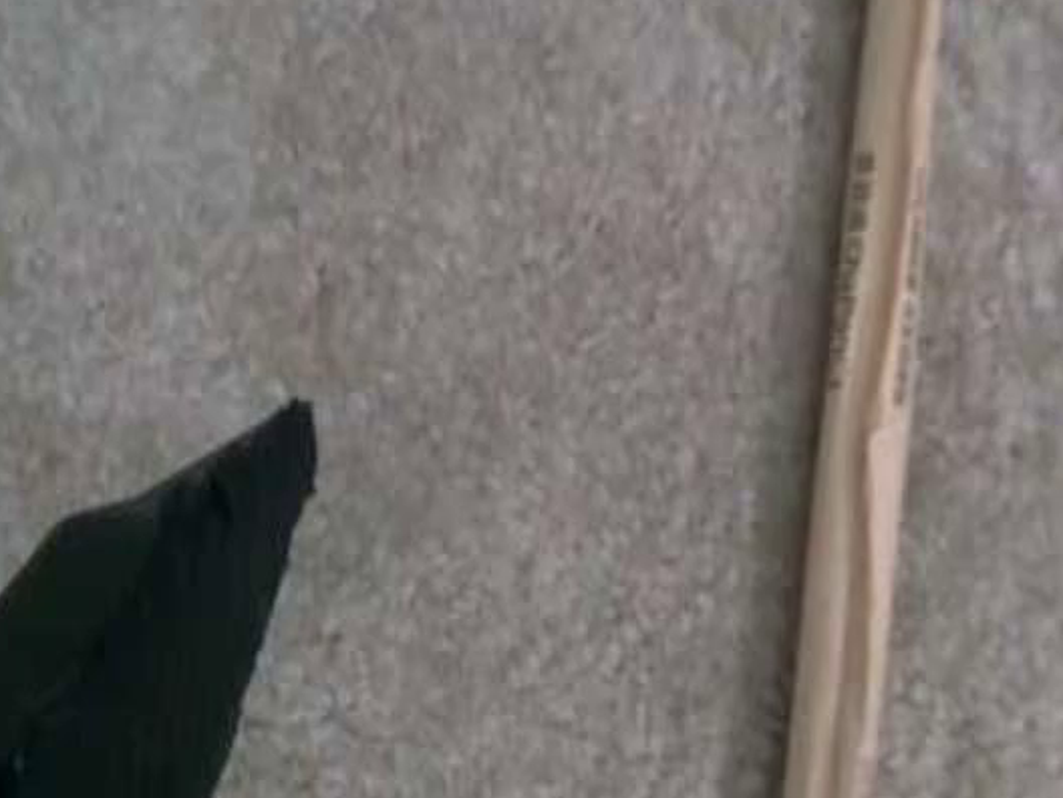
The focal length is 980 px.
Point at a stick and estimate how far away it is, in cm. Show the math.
Pixel: (864, 484)
Opposite edges: (825, 392), (910, 401)
Apparent size = √((910 − 825)² + (401 − 392)²) = 85 px
Physical size ≈ 1.5 cm
Depth = focal length × physical size / apparent size = 980 × 1.5 / 85 = 17.3 cm
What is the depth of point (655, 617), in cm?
17.2
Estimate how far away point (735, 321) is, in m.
0.18
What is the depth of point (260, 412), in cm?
16.4
